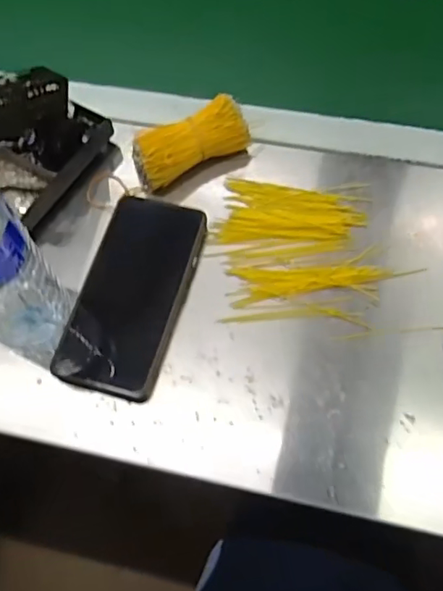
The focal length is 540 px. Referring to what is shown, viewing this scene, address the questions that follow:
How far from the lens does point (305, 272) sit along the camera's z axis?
0.43 meters

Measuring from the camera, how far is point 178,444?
38.1cm

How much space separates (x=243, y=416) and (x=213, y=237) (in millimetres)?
155

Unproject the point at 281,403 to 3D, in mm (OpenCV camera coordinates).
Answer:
(43, 80, 389)

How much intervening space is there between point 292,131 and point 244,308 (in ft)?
0.63

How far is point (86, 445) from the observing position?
0.38 metres

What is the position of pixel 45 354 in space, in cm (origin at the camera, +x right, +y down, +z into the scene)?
(-13.4, 4.6, 40.5)

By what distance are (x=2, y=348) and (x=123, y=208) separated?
5.96 inches

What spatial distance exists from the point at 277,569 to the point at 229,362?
23.0 centimetres

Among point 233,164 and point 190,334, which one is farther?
point 233,164

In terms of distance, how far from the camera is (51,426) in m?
0.39

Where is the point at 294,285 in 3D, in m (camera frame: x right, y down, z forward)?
(0.058, -0.007, 0.426)

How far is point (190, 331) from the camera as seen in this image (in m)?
0.42

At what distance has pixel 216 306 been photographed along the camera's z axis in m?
0.42

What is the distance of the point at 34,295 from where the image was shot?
1.406 feet

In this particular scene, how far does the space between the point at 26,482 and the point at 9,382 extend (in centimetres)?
66.4

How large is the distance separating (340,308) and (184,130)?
197 mm

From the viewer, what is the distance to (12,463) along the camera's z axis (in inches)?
37.91

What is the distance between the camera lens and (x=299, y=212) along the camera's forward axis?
457 mm
